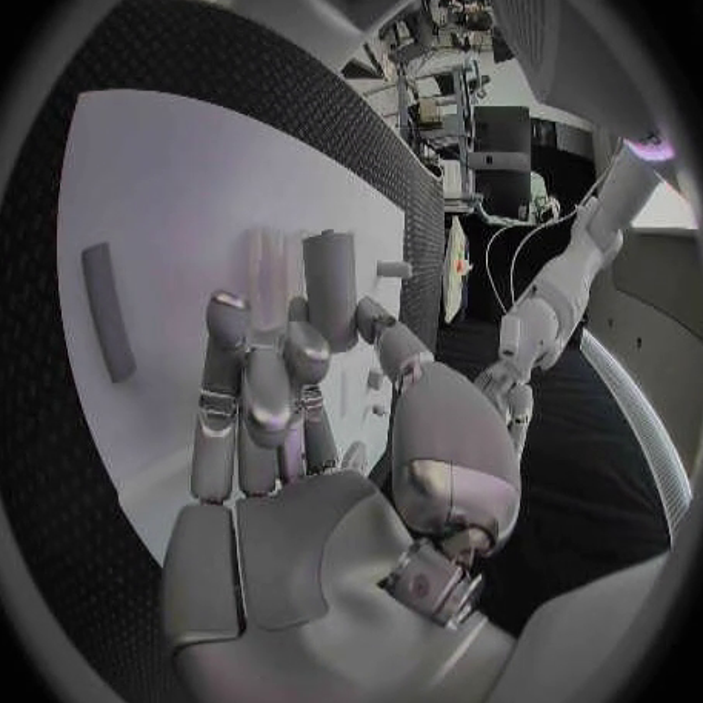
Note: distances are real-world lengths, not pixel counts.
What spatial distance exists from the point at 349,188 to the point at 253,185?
0.11 metres

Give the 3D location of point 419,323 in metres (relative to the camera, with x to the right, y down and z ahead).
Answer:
(0.157, -0.051, 0.465)

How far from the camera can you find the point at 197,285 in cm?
9.6

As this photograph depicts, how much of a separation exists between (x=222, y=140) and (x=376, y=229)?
19.4cm

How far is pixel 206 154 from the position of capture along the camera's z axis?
8.1cm

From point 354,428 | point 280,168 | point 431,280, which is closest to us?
point 280,168

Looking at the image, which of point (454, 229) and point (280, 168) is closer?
point (280, 168)

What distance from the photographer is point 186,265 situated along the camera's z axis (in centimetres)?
8.8

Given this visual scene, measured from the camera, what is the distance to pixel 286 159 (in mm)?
126

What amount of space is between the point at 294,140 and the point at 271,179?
0.04 meters

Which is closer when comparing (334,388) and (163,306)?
(163,306)

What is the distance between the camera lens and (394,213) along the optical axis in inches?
11.16

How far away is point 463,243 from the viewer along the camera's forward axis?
4.488 feet

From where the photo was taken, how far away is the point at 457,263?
1.31 meters

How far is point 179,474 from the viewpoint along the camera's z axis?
98mm

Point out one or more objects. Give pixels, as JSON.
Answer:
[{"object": "grey bar", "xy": [108, 331]}, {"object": "upright grey block", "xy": [326, 271]}]

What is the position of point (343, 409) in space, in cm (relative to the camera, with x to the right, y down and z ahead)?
(-0.9, 5.8, 25.1)

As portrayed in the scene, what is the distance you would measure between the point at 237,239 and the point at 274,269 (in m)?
0.03
